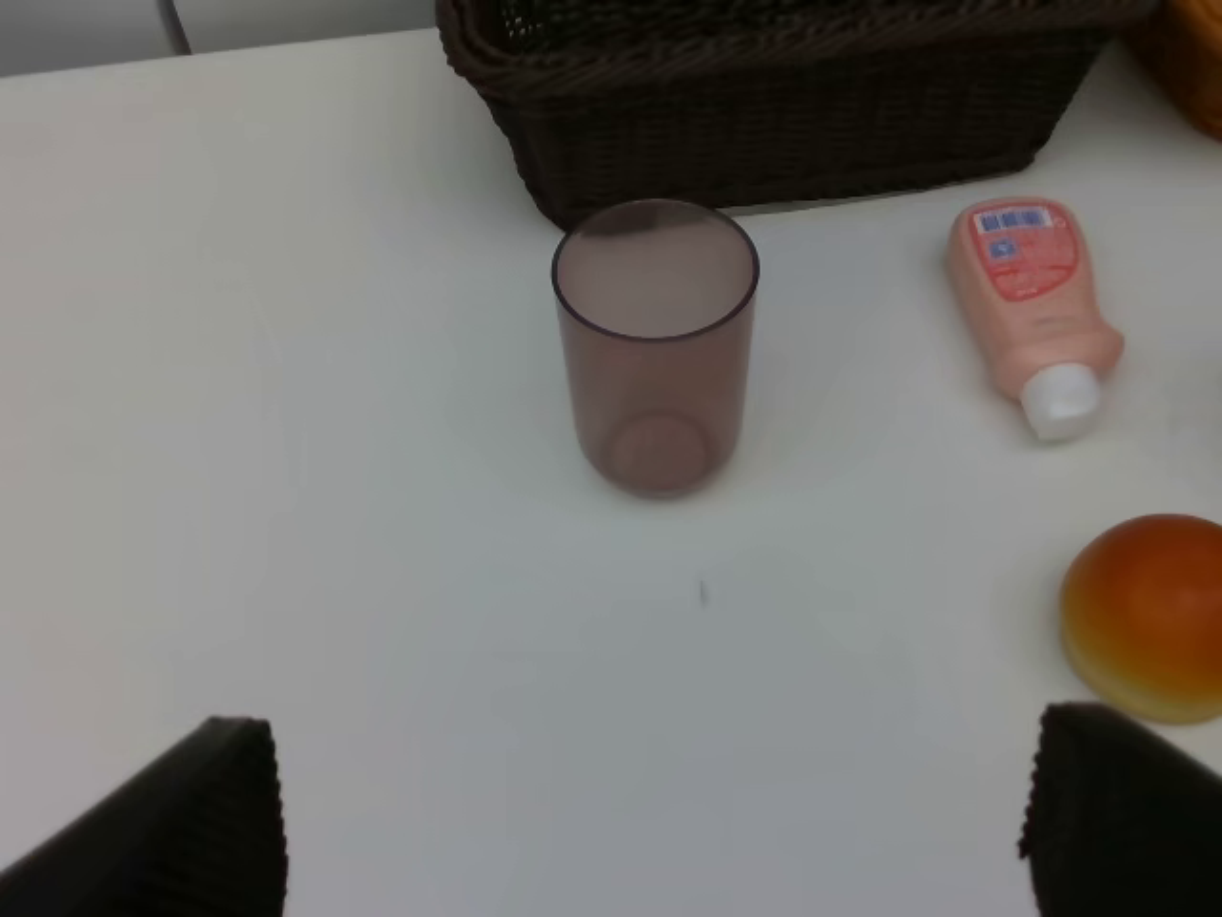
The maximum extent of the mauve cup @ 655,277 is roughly 4 inches.
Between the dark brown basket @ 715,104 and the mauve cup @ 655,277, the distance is 4 inches.
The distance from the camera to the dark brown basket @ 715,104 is 18 inches.
